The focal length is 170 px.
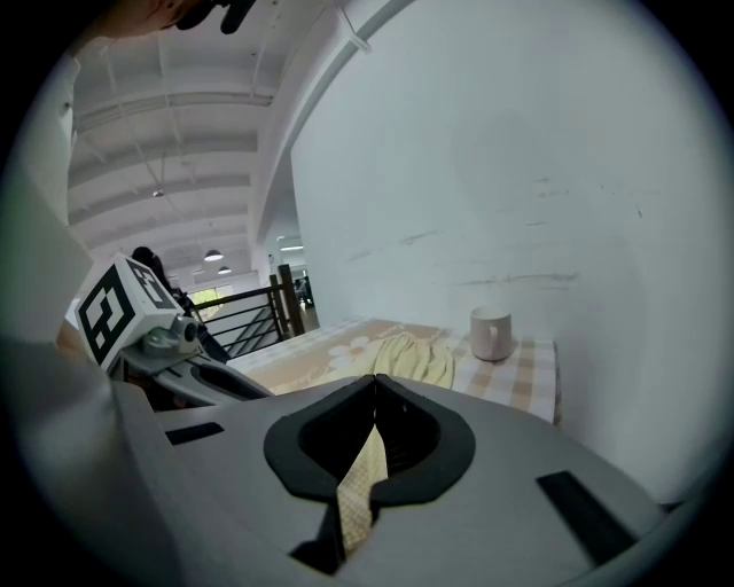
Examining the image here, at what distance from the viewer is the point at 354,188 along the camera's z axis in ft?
2.179

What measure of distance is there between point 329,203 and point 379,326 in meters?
0.672

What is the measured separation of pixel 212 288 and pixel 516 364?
6.147m

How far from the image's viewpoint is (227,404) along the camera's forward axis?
87mm

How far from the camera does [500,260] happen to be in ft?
1.134

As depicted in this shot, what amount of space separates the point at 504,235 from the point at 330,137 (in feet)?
3.063

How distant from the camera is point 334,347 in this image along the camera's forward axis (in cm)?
52.0

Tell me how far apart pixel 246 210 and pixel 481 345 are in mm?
5672

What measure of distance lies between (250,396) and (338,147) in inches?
38.07

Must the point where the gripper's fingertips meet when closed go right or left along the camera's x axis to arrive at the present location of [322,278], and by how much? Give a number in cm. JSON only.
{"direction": "left", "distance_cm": 32.0}

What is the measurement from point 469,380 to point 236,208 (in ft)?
18.737

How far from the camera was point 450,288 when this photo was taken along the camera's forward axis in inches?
18.09

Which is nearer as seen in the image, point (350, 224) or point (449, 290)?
point (449, 290)

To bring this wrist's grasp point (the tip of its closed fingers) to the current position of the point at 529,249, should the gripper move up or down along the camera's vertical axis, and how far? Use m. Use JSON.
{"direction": "up", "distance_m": 0.142}

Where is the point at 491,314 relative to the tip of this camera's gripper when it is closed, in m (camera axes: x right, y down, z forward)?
(0.235, -0.006, 0.193)

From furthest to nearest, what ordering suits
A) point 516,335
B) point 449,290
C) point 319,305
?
point 319,305, point 449,290, point 516,335

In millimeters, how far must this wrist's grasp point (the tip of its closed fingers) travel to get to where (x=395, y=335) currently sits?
437

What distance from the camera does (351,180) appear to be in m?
0.670

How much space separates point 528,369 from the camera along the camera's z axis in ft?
0.751

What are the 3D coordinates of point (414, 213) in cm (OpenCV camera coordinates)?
(12.1, -23.3, 49.1)

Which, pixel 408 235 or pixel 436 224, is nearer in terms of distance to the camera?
pixel 436 224

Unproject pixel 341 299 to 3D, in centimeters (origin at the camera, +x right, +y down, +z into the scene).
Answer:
(-18.3, 4.9, 94.4)

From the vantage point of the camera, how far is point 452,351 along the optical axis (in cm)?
36.4

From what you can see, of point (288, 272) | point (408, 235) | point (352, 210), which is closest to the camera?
point (408, 235)

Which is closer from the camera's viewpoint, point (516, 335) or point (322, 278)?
point (516, 335)

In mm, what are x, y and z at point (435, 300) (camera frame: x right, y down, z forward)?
(183, 30, 503)

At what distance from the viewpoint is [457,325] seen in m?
0.462
